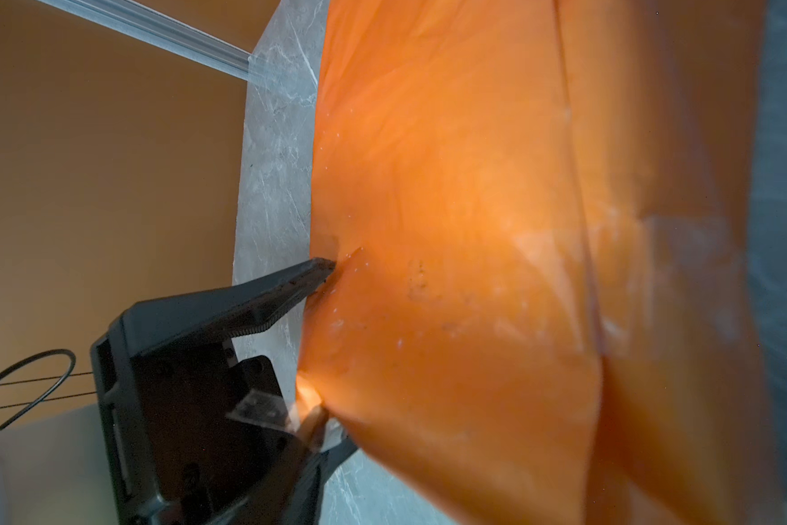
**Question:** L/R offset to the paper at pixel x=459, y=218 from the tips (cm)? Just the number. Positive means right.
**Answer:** 1.5

